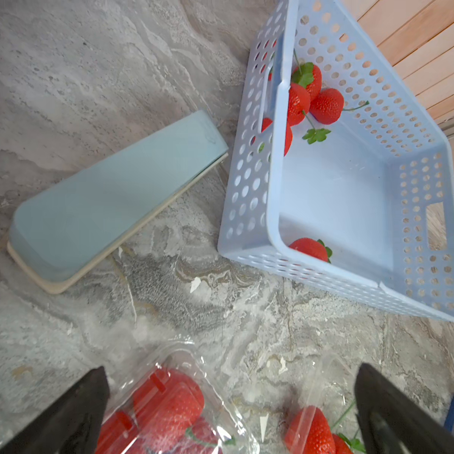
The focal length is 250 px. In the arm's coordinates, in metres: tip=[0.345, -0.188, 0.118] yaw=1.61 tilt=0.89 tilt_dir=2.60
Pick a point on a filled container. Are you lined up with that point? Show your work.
Filled container: pixel (180, 354)
Going straight down, the gripper lands at: (147, 340)
Gap right in the picture ≈ 0.026 m
Gap up in the picture ≈ -0.011 m
Picture right, in the arm's axes = (cos(yaw), sin(yaw)) = (cos(1.61), sin(1.61)) = (-0.039, 0.999)
Picture up, in the arm's axes = (-sin(yaw), cos(yaw)) = (-0.999, -0.039)
Move = gap right × picture right + gap up × picture up = 0.026 × (-0.039, 0.999) + (-0.011) × (-0.999, -0.039) = (0.010, 0.026) m
New position = tip + move = (0.345, -0.188) + (0.010, 0.026) = (0.355, -0.162) m
Distance to move = √(0.010² + 0.026²) = 0.028 m
Lined up (within 0.02 m)? 0.028 ≥ 0.02, so no
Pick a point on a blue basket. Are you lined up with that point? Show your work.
Blue basket: pixel (251, 157)
Going straight down, the gripper lands at: (147, 340)
Gap right in the picture ≈ 0.060 m
Gap up in the picture ≈ 0.130 m
Picture right, in the arm's axes = (cos(yaw), sin(yaw)) = (cos(1.61), sin(1.61)) = (-0.039, 0.999)
Picture up, in the arm's axes = (-sin(yaw), cos(yaw)) = (-0.999, -0.039)
Move = gap right × picture right + gap up × picture up = 0.060 × (-0.039, 0.999) + 0.130 × (-0.999, -0.039) = (-0.132, 0.055) m
New position = tip + move = (0.345, -0.188) + (-0.132, 0.055) = (0.213, -0.133) m
Distance to move = √((-0.132)² + 0.055²) = 0.143 m
Lined up (within 0.02 m)? 0.143 ≥ 0.02, so no
